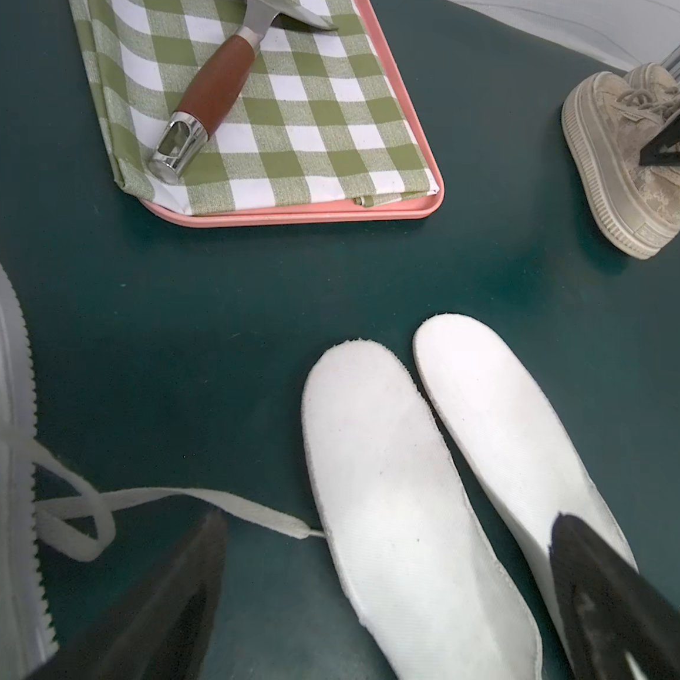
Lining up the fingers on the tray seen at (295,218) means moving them 61mm left and 31mm up.
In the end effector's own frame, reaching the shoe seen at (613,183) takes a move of 223mm right, 26mm up and 352mm forward.
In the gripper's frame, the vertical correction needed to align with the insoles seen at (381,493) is 72mm down.
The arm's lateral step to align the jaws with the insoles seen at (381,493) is 5mm left.
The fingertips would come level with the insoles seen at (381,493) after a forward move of 77mm.
